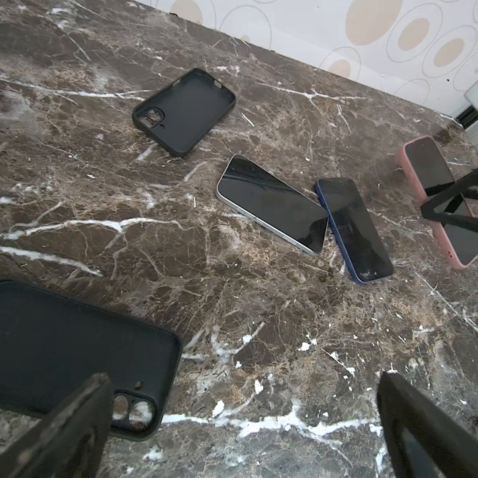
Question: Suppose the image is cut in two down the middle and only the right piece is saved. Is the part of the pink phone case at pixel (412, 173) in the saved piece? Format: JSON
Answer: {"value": "yes"}

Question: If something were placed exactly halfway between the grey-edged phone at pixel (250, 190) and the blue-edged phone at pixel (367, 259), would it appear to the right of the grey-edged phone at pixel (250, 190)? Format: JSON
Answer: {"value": "yes"}

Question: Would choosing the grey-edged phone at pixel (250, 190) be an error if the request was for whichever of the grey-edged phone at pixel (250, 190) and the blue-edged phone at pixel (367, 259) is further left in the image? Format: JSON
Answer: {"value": "no"}

